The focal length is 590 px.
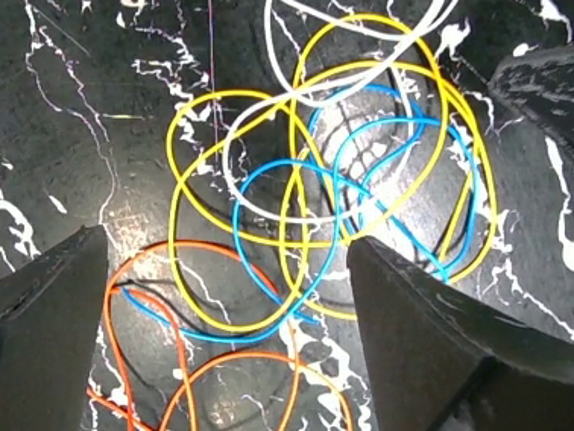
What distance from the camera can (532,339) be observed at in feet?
0.287

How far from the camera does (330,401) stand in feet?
0.927

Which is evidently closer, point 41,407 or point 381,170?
point 41,407

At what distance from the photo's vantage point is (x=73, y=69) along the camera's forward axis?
9.60 inches

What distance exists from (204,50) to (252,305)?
115mm

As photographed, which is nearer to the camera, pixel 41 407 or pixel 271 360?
pixel 41 407

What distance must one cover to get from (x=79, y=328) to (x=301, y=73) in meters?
0.161

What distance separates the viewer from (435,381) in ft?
0.314

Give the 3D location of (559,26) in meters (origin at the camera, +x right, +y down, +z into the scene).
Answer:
(0.114, -0.079, 0.250)

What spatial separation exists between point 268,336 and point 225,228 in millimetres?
54

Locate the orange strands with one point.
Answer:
[166, 424]

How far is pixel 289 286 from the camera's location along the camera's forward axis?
0.269m

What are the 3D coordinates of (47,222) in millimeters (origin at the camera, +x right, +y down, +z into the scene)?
(-107, 3, 258)

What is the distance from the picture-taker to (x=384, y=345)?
0.124 metres

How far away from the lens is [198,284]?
267 mm

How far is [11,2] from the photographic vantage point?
236mm

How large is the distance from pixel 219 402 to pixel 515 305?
141 millimetres

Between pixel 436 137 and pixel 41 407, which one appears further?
pixel 436 137
